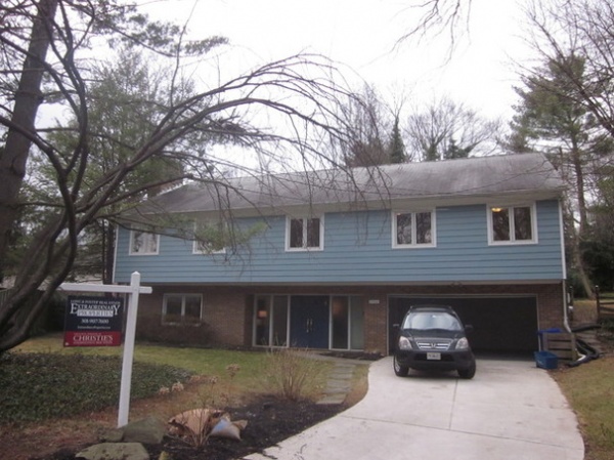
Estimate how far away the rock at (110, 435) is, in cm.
591.0
